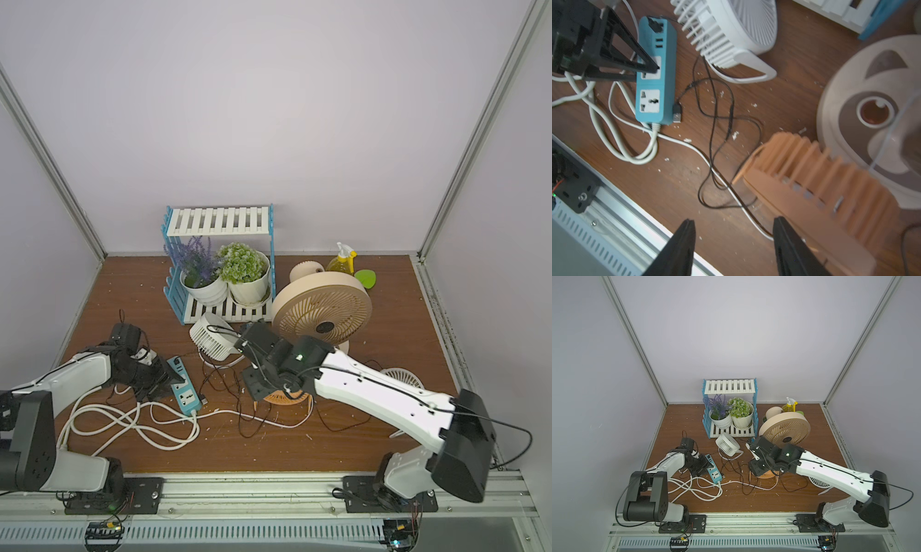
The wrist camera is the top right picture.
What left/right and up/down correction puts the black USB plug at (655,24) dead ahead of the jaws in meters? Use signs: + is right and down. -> -0.114, -0.128
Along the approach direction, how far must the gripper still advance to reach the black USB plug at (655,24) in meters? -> 0.225
